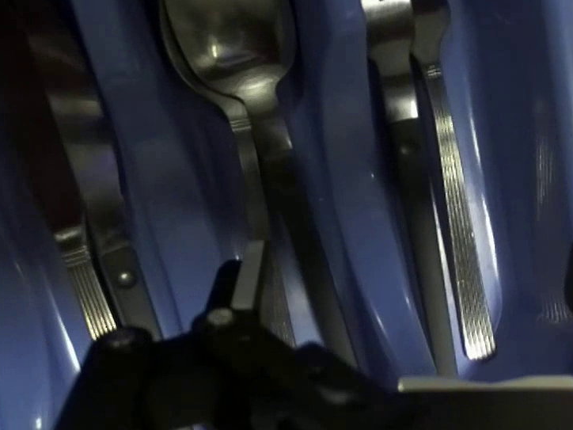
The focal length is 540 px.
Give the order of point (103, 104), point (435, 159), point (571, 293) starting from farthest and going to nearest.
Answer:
point (435, 159)
point (103, 104)
point (571, 293)

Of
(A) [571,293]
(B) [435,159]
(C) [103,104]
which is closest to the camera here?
(A) [571,293]

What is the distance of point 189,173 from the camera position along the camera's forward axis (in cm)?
18.3

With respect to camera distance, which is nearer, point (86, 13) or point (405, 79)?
point (86, 13)

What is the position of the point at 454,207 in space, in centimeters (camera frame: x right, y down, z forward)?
(6.3, -0.3, 20.1)

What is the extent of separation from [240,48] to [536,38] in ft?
0.31

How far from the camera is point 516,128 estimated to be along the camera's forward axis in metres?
0.19

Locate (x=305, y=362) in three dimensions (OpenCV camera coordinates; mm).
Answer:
(3, 26, 97)

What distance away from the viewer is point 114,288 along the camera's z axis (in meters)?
0.19

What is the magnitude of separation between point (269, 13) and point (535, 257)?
129 mm

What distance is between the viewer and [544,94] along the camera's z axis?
0.570ft

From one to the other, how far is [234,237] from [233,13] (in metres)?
0.08

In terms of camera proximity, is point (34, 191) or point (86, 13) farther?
point (34, 191)

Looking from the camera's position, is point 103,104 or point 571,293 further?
point 103,104

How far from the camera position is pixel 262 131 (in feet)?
0.61

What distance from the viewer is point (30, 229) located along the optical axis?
18.8 centimetres

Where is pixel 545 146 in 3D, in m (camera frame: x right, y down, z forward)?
(0.088, -0.023, 0.179)

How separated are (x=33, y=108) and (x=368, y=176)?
11.3cm

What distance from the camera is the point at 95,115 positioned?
6.92 inches

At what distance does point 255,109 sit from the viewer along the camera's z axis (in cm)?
18.4

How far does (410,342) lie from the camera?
20.8cm

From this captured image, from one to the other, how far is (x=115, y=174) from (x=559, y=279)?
15.9cm

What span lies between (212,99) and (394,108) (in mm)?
64
